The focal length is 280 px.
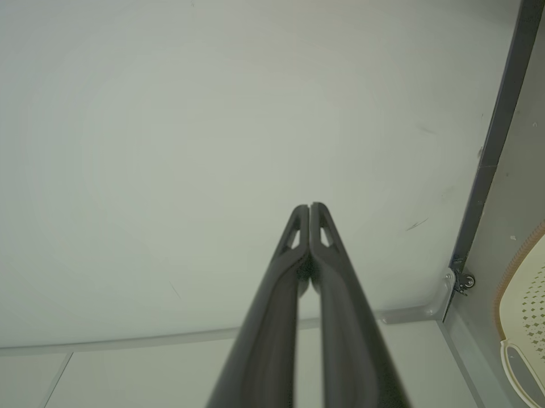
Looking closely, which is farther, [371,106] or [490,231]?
[490,231]

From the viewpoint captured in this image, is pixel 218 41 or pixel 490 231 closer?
pixel 218 41

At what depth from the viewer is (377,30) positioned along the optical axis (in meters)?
0.44

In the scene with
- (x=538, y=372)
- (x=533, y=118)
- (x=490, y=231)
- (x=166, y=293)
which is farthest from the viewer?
(x=166, y=293)

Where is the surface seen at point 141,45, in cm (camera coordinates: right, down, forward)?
(-20.4, -24.9, 45.1)

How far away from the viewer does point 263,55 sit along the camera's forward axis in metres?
0.46

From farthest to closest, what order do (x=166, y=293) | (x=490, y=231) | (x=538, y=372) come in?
(x=166, y=293) → (x=490, y=231) → (x=538, y=372)

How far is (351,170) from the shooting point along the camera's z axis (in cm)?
58.6

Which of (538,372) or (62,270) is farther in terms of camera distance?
(62,270)

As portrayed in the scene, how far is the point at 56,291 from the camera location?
0.76m

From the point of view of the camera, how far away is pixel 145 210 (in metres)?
0.63

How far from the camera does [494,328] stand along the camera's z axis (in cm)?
65.0

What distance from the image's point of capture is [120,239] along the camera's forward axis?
67.2cm

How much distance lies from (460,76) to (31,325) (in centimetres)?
124.2

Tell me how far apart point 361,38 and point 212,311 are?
76.8 centimetres

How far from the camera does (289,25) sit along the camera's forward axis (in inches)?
17.06

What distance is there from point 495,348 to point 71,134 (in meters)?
1.06

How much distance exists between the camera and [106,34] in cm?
44.2

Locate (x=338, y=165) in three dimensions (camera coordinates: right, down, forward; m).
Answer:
(0.137, -0.079, 0.579)

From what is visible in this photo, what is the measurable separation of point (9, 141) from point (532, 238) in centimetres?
87.0

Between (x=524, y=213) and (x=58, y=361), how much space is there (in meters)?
1.25

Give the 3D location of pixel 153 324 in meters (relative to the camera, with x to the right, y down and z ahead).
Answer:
(-0.348, 0.356, 0.855)

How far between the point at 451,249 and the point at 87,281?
957mm
